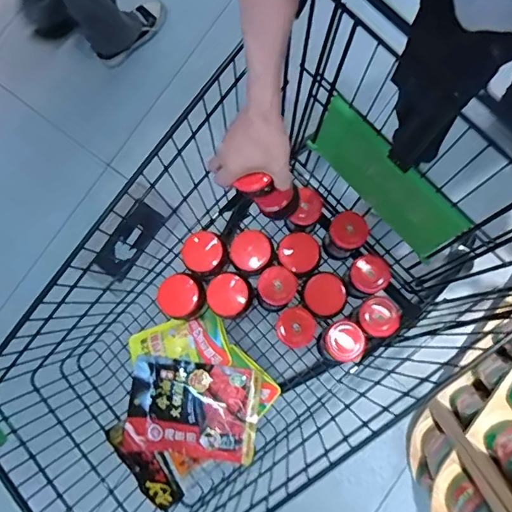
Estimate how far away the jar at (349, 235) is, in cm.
85.6
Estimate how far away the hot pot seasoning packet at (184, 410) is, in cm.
82.3
